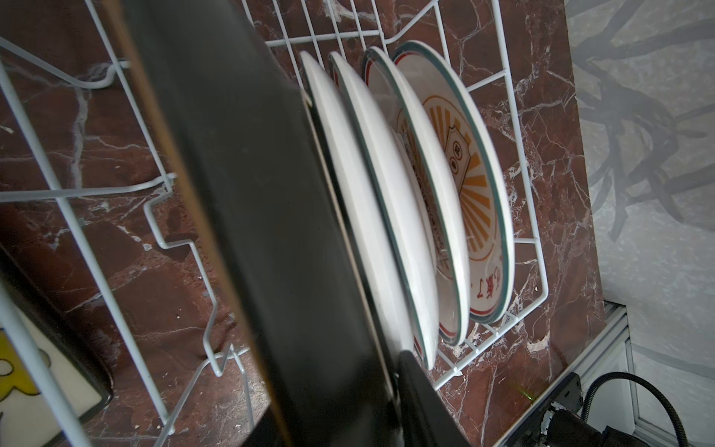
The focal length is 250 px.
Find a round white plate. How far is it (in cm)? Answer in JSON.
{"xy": [385, 168], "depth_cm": 9.2}
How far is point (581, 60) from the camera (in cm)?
48.8
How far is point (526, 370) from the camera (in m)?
0.426
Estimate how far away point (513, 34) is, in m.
0.378
